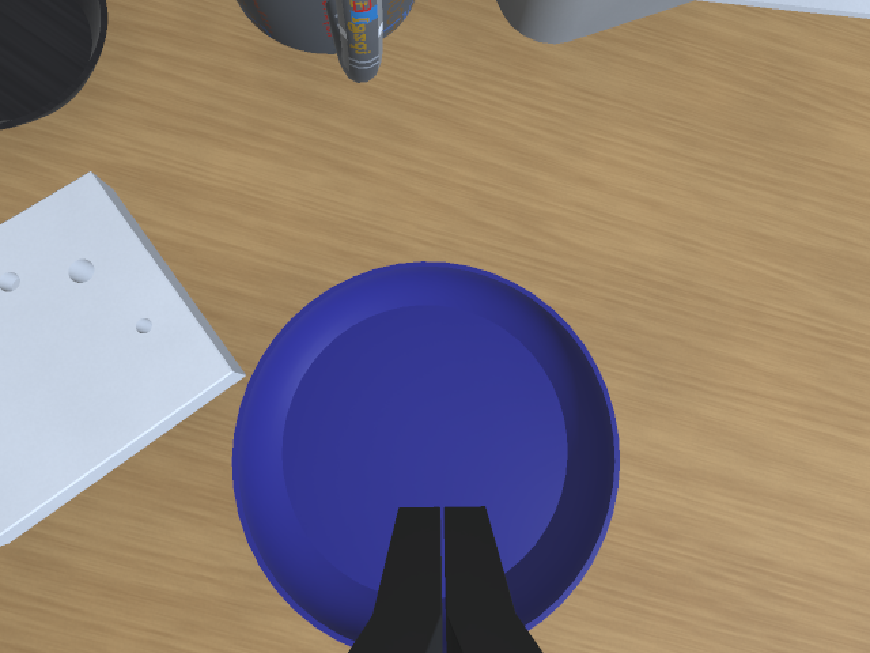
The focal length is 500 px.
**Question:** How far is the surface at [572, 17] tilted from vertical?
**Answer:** 0 degrees.

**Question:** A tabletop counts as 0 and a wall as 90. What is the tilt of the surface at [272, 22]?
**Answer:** 80 degrees.

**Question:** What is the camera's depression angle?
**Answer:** 79 degrees.

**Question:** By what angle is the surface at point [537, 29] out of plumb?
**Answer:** 0 degrees.

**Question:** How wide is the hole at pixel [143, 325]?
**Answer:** 4 millimeters.

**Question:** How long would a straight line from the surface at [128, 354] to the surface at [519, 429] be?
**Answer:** 112 millimeters.

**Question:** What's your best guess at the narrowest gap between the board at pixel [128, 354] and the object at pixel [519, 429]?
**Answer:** 8 millimeters.

